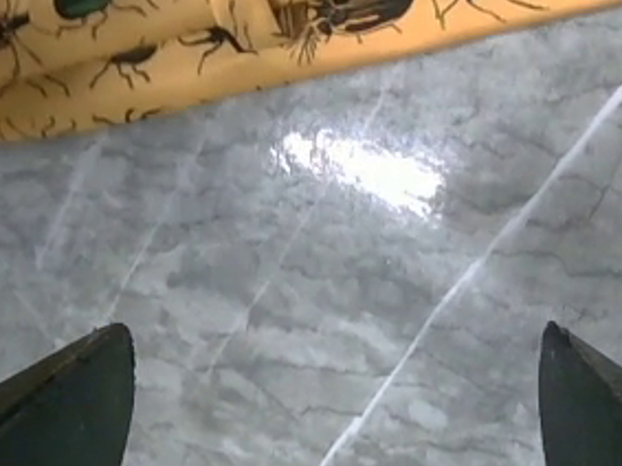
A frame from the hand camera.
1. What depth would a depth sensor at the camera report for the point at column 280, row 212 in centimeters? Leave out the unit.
21.5
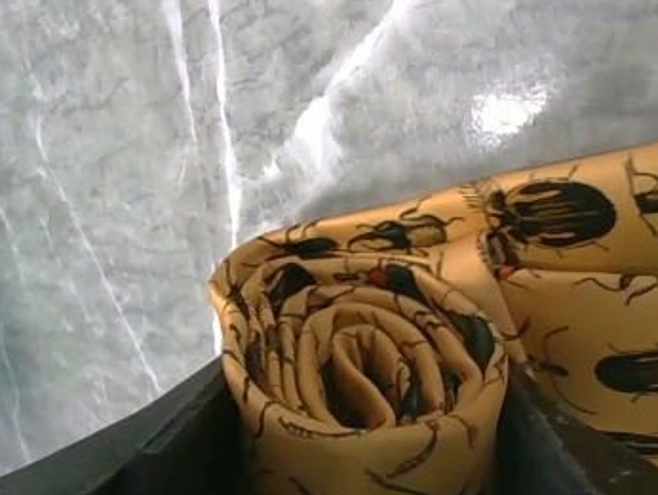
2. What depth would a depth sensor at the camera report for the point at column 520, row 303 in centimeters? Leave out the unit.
13.3
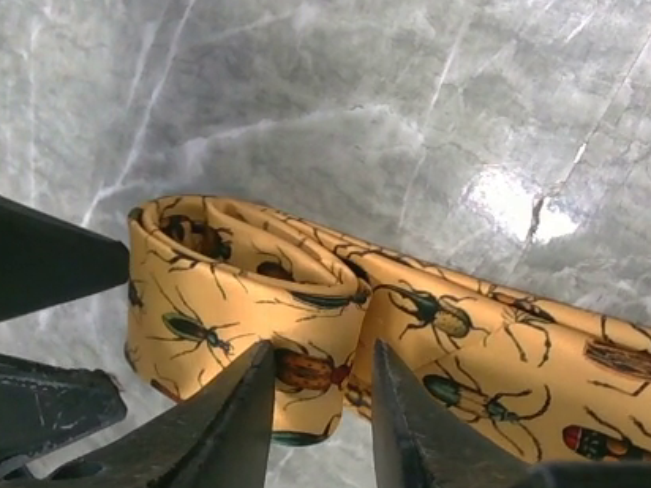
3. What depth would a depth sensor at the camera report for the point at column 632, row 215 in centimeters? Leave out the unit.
12.4
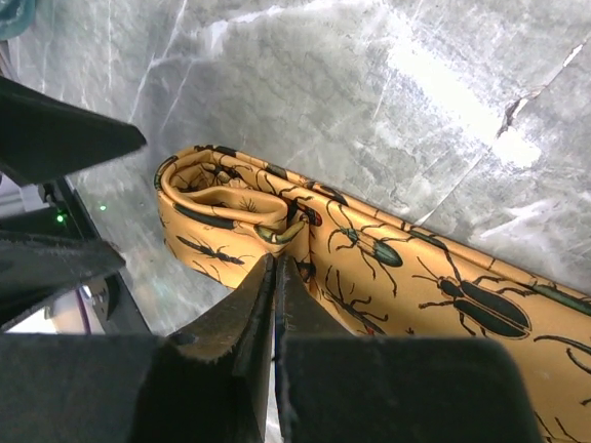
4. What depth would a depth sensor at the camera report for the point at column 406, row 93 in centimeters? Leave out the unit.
10.9
